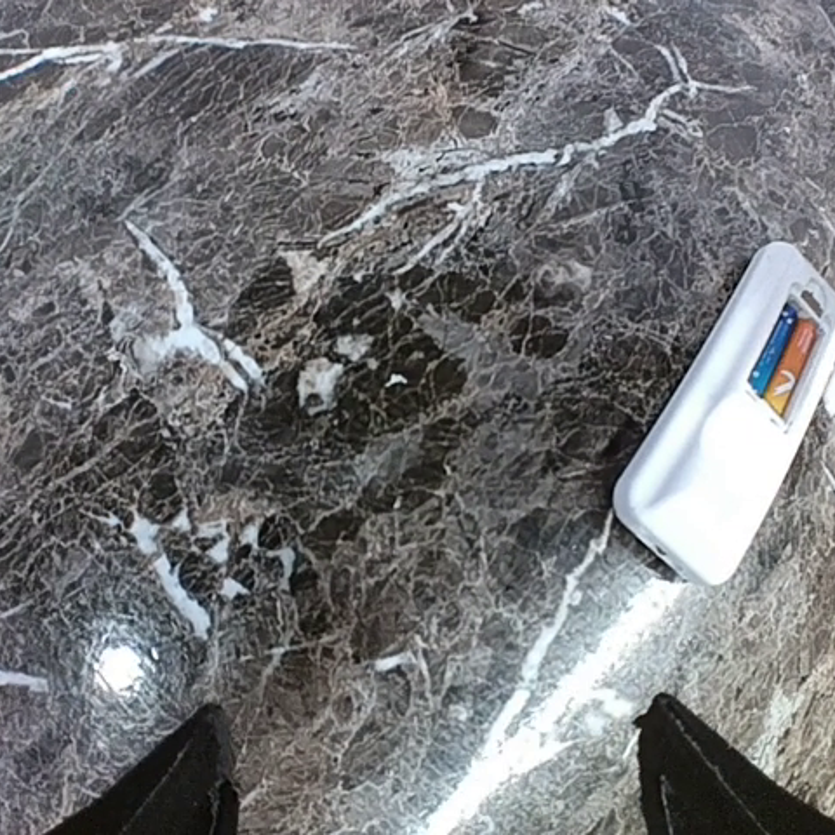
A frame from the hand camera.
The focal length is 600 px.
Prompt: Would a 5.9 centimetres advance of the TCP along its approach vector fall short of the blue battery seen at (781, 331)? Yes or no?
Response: Yes

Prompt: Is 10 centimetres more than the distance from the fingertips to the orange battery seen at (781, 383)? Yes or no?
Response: No

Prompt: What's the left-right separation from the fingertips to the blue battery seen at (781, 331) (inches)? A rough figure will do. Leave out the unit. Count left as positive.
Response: -5

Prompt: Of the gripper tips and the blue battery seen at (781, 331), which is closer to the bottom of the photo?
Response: The gripper tips

